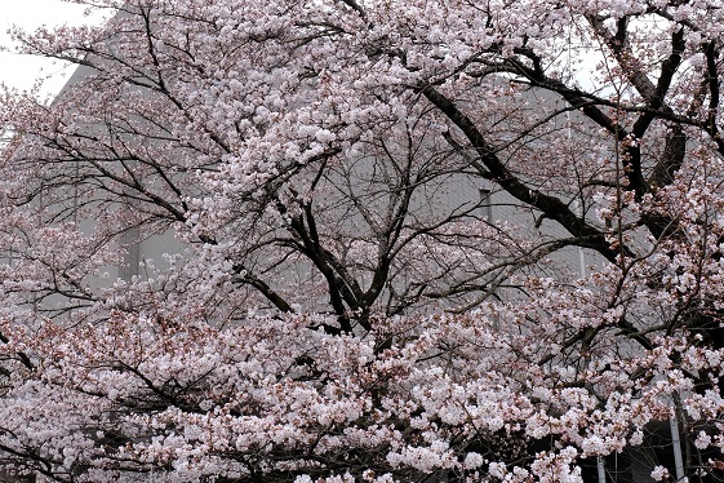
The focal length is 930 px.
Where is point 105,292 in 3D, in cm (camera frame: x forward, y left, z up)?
(1112, 308, -61)

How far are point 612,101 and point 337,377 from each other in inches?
121

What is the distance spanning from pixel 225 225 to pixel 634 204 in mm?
3534

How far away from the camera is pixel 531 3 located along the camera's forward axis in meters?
7.23

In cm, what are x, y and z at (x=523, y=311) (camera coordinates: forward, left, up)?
(801, -137, -60)

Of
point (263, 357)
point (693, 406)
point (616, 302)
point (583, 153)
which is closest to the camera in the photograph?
point (693, 406)

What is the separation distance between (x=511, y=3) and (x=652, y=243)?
2.28 meters

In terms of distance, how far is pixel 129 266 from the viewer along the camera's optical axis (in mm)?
21244

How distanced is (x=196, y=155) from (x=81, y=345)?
3.48 metres

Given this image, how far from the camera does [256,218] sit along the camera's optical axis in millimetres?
8303

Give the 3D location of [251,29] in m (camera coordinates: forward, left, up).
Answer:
(9.36, 1.13, 2.16)

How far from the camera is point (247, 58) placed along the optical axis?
989 centimetres

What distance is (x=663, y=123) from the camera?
9298 millimetres

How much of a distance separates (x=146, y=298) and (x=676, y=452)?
7220 mm

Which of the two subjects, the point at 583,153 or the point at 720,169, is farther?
the point at 583,153

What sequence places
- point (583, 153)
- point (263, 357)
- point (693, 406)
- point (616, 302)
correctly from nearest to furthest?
point (693, 406) < point (616, 302) < point (263, 357) < point (583, 153)

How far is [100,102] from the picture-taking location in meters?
11.5

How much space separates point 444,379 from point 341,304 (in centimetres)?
345

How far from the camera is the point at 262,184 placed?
7766 mm

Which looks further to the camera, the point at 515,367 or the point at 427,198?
the point at 427,198

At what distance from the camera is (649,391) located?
5.61 meters

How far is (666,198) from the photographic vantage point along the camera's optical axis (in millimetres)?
7203

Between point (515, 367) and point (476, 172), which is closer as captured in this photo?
point (515, 367)
